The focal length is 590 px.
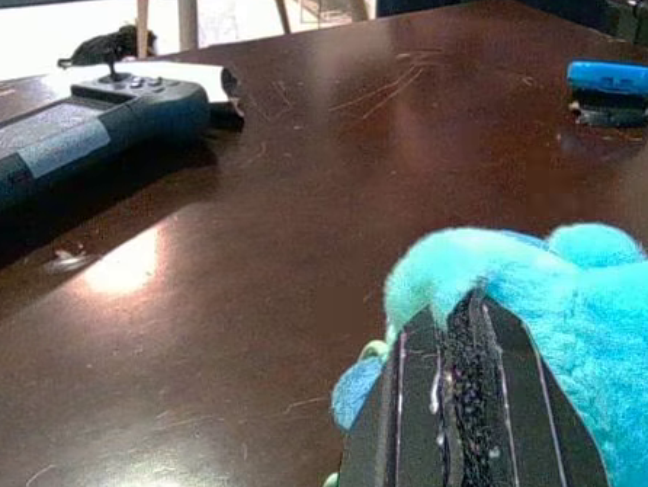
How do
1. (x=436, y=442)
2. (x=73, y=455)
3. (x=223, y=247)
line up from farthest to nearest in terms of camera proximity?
(x=223, y=247) → (x=73, y=455) → (x=436, y=442)

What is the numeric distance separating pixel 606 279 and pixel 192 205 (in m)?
0.247

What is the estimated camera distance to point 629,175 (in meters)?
0.349

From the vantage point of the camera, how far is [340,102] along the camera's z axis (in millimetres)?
434

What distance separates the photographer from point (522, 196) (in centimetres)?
33.0

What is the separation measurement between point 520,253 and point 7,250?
25.9cm

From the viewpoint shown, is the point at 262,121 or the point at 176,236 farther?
the point at 262,121

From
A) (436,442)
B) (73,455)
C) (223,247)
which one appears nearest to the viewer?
(436,442)

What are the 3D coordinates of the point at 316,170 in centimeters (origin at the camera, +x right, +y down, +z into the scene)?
(-0.5, -4.4, 35.7)

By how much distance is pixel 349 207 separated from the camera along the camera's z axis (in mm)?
325

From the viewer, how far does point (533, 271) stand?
11.8cm

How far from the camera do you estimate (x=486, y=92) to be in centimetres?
44.8

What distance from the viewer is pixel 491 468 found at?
2.82 inches

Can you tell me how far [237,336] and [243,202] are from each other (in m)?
0.100

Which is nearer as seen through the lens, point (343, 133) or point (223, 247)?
point (223, 247)

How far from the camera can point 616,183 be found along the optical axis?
13.45 inches

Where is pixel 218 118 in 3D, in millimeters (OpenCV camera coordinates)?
(-71, -85, 405)

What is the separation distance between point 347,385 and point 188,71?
0.332 meters

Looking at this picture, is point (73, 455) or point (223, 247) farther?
point (223, 247)

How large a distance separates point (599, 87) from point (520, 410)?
0.399 metres

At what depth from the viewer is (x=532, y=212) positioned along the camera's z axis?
0.318 m

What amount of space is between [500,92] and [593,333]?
0.375 metres

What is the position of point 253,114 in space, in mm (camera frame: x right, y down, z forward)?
(-49, -91, 416)
